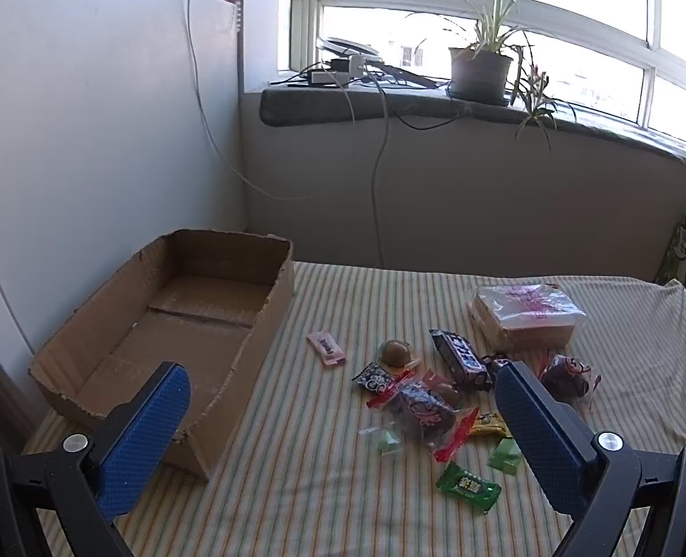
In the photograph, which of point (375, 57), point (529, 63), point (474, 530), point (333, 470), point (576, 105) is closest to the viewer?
point (474, 530)

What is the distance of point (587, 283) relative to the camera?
0.44 m

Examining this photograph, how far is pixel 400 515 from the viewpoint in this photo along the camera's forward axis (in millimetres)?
208

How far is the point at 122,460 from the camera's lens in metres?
0.06

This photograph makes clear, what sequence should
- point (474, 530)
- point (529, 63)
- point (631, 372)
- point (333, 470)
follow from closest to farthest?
1. point (474, 530)
2. point (333, 470)
3. point (631, 372)
4. point (529, 63)

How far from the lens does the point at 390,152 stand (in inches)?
27.93

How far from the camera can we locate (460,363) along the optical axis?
30.2cm

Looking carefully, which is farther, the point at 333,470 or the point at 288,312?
the point at 288,312

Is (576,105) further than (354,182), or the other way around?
(576,105)

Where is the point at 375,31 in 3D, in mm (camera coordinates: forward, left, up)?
(1206, -129, 972)

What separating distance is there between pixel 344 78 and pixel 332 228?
0.34 meters

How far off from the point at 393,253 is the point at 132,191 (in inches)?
22.70

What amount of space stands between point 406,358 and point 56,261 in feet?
1.15

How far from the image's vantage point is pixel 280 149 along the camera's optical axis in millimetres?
735

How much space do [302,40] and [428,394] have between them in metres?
1.37

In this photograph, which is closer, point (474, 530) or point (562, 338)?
point (474, 530)

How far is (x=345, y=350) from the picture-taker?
348 millimetres

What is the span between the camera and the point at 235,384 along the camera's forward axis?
0.796ft

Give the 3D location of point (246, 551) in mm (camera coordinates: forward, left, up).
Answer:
(179, 60, -175)

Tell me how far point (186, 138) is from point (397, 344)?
441mm

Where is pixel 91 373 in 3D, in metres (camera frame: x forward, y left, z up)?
(0.282, 0.239, -0.094)

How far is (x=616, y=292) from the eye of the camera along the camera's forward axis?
421mm

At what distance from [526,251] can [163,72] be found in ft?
2.69
